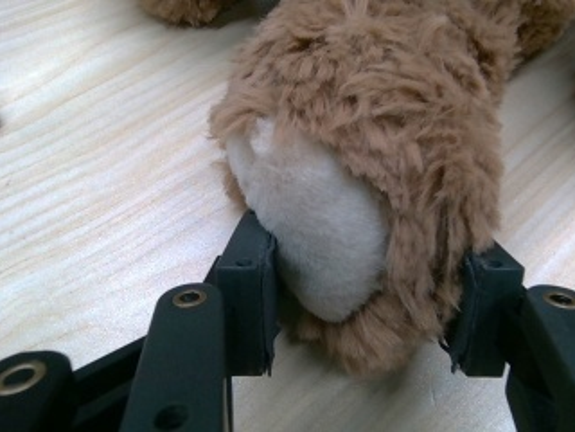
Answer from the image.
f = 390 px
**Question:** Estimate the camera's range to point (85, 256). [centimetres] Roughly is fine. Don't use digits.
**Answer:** twelve centimetres

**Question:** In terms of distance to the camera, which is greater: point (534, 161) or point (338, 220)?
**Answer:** point (534, 161)

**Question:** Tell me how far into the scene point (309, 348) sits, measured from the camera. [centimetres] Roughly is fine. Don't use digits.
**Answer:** ten centimetres

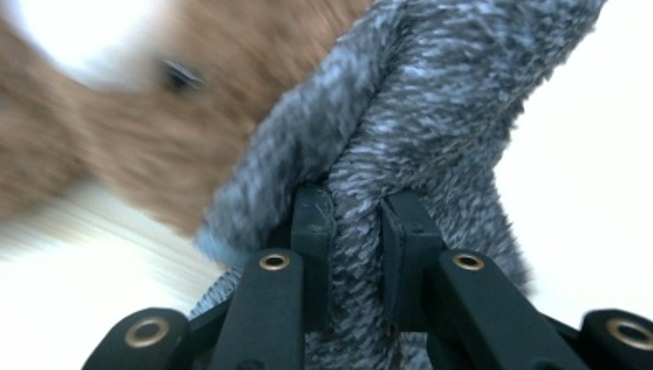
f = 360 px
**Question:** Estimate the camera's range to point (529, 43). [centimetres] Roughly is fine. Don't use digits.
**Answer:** eight centimetres

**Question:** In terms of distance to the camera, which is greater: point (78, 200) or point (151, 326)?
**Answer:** point (78, 200)

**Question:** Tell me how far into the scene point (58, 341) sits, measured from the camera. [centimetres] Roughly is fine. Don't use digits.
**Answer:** fourteen centimetres

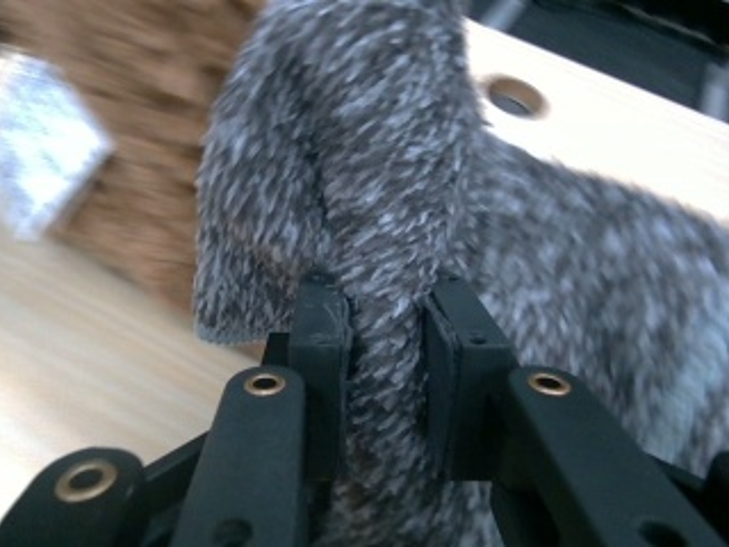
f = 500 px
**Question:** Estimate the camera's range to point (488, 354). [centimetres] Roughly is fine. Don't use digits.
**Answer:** eight centimetres

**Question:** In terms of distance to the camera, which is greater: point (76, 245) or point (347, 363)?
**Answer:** point (76, 245)

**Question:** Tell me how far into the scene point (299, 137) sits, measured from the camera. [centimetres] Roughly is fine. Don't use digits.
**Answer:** nine centimetres

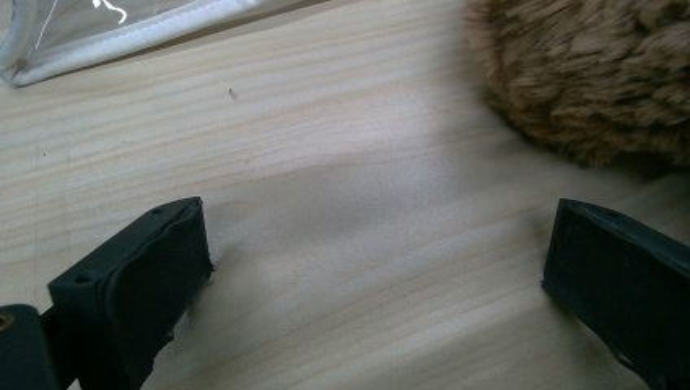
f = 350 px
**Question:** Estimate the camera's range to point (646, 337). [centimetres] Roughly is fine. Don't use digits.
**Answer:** six centimetres

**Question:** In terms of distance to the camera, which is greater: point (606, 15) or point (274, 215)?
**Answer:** point (274, 215)

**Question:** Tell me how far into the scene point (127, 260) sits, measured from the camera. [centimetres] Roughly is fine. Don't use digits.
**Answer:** six centimetres

